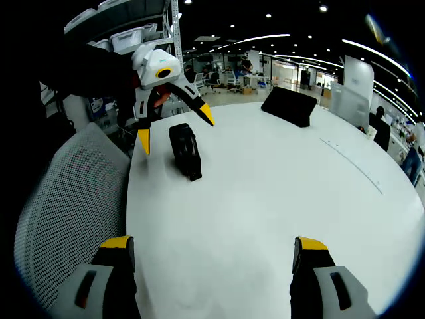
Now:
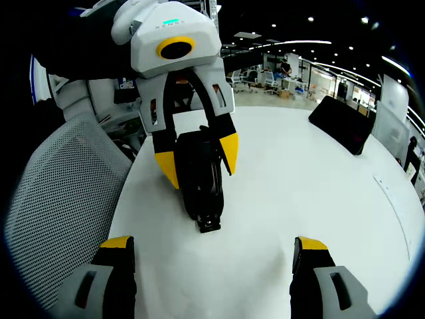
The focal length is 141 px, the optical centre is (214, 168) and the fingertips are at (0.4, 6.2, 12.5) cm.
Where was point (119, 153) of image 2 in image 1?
[120, 155]
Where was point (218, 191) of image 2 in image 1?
[196, 153]
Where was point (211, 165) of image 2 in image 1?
[190, 137]
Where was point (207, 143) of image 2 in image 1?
[186, 128]
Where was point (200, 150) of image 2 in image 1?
[183, 131]
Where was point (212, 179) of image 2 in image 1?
[191, 145]
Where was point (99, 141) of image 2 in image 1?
[106, 145]
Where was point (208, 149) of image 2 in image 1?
[187, 130]
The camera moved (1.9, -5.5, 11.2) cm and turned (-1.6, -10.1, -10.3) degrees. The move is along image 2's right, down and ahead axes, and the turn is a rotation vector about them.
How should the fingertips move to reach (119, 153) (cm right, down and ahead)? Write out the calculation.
Match in image 1: (120, 155)
Lens distortion: significant, but it mostly cancels in the depth
Corrected for the turn = (120, 155) rotated by (1.6, 10.1, 10.3) degrees = (156, 139)
Shift in x = 156 - 119 = 37 px
Pixels from centre = 156 - 214 = -58 px
Depth = (focal length × move right - pixels from centre × move ahead) / shift = (141 × 1.9 - (-58) × 11.2) / 37 = (267.9 - (-649.6)) / 37 = 917.5 / 37 = 24.8 cm
Right of the camera ≈ -20.0 cm
Down from the camera ≈ -3.1 cm
Offset = (right, down, depth) - fingertips = (-20.0, -3.1, 24.8) - (0.4, 6.2, 12.5) = (-20.4, -9.3, 12.3) cm
Would the fingertips close on that exact spot? no
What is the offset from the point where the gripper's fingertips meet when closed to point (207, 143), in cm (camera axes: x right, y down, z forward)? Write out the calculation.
Match in image 1: (186, 128)
Lens distortion: too large to triangulate
Estimated depth ≈ 13.4 cm
Right of the camera = (x - centre x) × depth / focal length = (207 - 214) × 13.4 / 141 = -0.7 cm
Down from the camera = (y - centre y) × depth / focal length = (143 - 168) × 13.4 / 141 = -2.4 cm
Offset = (right, down, depth) - fingertips = (-0.7, -2.4, 13.4) - (0.4, 6.2, 12.5) = (-1.1, -8.6, 0.9) cm
Would the fingertips close on that exact spot? no
